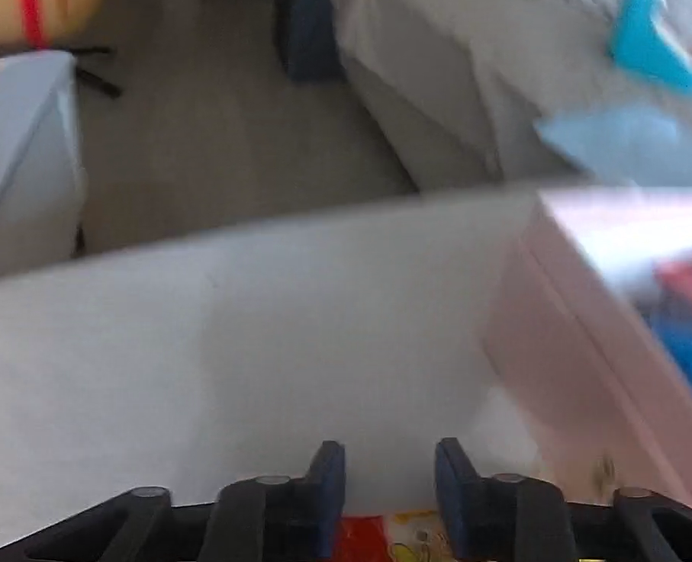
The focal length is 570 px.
> How far is pixel (131, 258) from where the picture was taken (cm)?
24.0cm.
> Let me know the depth of pixel (392, 343). Measure in cm.
21.5cm.
> Who is nearer to the camera, pixel (220, 138) or pixel (654, 215)?
Pixel (654, 215).
> please estimate depth for pixel (412, 16)
Measure in cm.
106.8cm.
> In terms of distance to the camera, which is greater: pixel (36, 176) or pixel (228, 276)?
Pixel (36, 176).
> Find the real distance, not the image one, between pixel (392, 343) and pixel (36, 176). Measure in cm.
60.4cm.
> If you stretched a string from pixel (412, 16) straight to pixel (131, 258), how long would it be (cm)?
100.7cm.
> Judging from the image, how far is pixel (220, 138) from pixel (654, 215) (cm)?
136.8cm.
